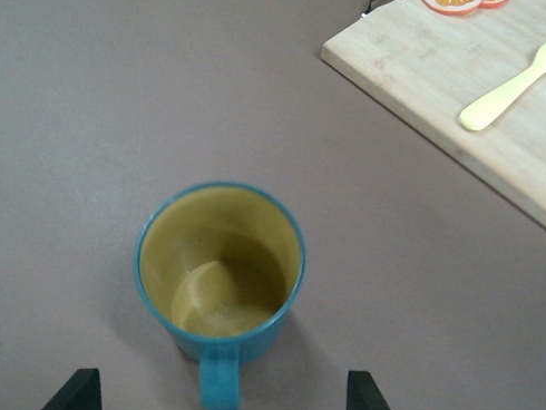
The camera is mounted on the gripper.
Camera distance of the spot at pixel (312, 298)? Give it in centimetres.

Roughly 29.7 cm.

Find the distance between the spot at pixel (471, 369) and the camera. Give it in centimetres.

28.1 cm.

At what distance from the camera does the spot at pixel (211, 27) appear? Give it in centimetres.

Somewhere near 42.6 cm.

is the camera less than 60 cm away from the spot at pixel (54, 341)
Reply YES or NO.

YES

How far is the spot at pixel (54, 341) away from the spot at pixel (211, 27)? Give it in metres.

My estimate is 0.315 m.

